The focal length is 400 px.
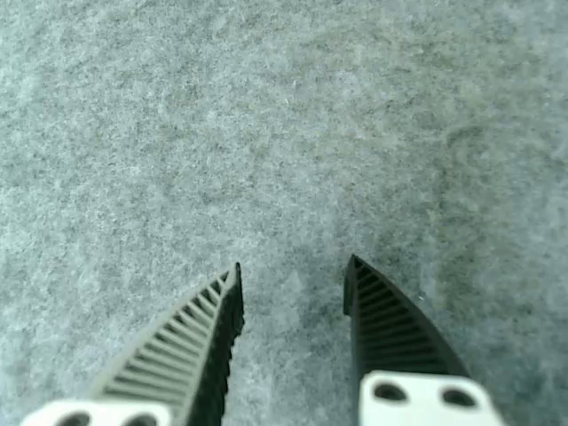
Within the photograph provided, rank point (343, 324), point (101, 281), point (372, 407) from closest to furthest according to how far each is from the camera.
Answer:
1. point (372, 407)
2. point (343, 324)
3. point (101, 281)

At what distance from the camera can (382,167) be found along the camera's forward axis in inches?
5.60

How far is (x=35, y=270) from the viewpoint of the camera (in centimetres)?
15.8

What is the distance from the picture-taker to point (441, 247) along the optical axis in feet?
0.433

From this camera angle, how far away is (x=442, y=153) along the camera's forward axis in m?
0.140

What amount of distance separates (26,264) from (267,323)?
0.331 feet

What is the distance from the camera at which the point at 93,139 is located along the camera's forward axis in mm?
169

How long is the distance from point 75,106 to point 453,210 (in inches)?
6.25

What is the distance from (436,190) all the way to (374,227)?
24 millimetres

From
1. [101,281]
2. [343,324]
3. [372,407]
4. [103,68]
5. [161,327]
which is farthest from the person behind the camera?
[103,68]

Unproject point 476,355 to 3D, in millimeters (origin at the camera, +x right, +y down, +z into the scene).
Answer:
(59, 43, 122)

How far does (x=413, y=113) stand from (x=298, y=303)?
3.13 inches

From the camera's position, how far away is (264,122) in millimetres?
156

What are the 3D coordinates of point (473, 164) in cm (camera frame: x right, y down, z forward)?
(6.5, -1.7, 13.7)

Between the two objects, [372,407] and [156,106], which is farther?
[156,106]

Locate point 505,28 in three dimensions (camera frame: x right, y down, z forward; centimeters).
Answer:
(8.2, -6.8, 14.6)

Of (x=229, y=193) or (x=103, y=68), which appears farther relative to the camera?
(x=103, y=68)

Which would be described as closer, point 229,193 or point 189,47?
point 229,193

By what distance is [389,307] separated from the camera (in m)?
0.104

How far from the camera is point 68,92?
177 millimetres

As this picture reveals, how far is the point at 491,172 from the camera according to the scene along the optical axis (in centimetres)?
13.5

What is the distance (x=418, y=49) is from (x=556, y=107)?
5.1 cm

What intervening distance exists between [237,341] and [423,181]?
84 mm
